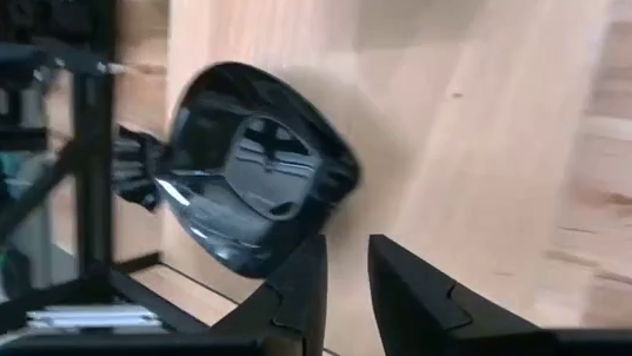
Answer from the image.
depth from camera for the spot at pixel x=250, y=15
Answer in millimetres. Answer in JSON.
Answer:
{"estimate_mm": 179}
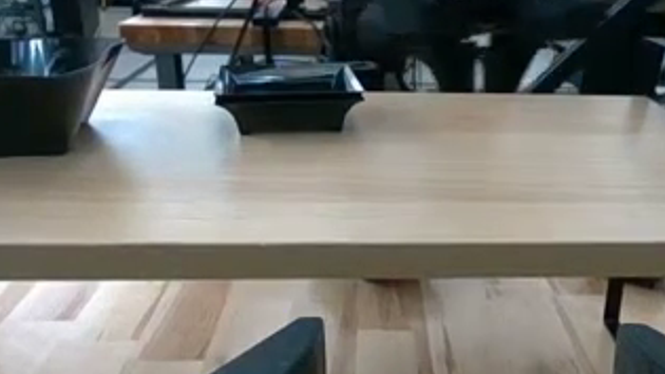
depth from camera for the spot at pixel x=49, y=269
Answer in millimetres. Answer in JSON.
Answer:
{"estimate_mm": 227}
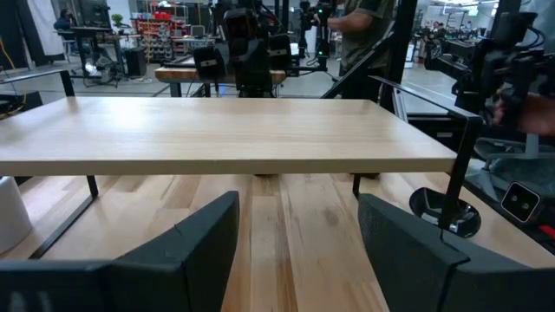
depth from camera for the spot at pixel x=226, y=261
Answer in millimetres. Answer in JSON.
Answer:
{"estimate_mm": 87}
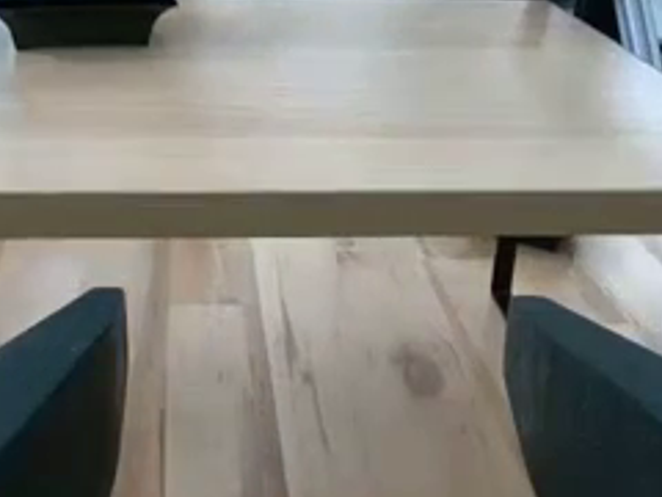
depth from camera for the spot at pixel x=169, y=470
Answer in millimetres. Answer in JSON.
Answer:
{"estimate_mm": 345}
